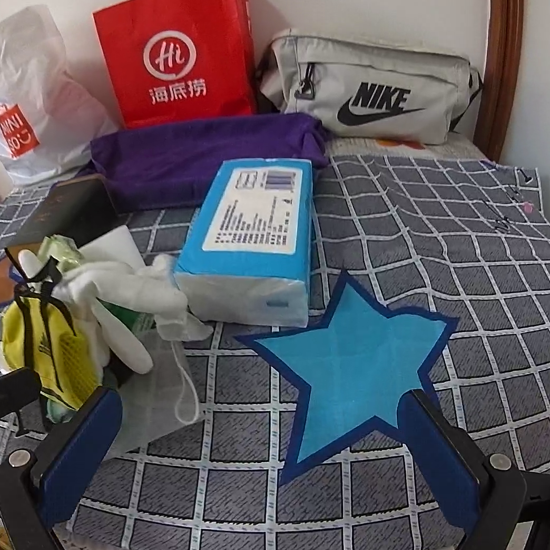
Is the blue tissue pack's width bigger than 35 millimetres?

yes

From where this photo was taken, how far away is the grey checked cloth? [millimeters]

283 millimetres

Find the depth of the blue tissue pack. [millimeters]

210 millimetres

